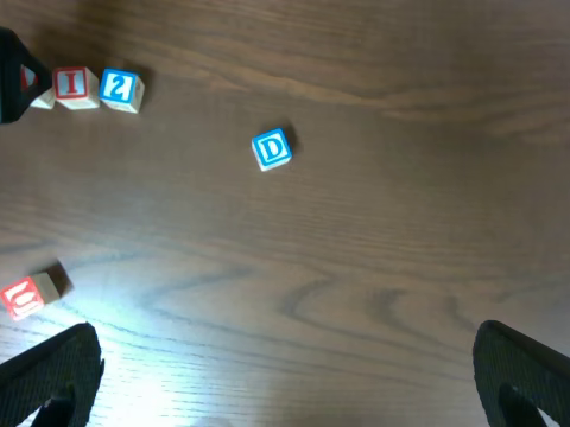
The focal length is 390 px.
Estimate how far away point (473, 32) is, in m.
0.42
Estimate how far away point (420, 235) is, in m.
0.40
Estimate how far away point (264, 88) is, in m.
0.40
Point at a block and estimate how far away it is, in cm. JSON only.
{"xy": [122, 88], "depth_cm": 35.2}
